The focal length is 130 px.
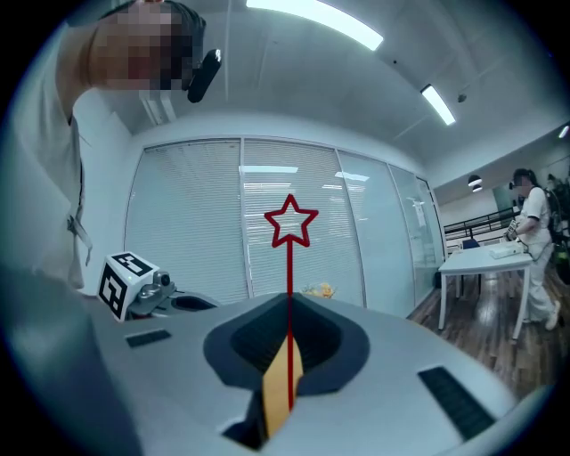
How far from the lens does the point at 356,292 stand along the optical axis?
1.184m

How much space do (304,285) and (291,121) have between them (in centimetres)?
181.8

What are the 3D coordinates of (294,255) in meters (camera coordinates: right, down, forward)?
(0.064, 0.239, 1.085)

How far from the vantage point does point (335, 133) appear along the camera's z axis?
157.2 centimetres

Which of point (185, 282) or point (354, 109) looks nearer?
point (185, 282)

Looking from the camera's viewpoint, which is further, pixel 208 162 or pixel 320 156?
pixel 320 156

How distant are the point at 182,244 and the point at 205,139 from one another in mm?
1019

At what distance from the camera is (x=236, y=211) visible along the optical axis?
1033 millimetres

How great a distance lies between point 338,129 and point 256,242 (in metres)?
1.905

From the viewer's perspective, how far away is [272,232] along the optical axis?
1.078m

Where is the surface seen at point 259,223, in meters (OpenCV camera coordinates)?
(-0.217, -0.017, 1.064)

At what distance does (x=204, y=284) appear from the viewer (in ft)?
2.812

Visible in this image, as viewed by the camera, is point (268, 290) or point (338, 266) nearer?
point (268, 290)

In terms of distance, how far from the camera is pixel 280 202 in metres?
1.147

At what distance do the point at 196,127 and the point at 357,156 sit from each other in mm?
2000

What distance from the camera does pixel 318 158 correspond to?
4.506ft

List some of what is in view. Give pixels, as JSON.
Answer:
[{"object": "star stick", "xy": [289, 266]}]

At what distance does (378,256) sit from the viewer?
4.435ft
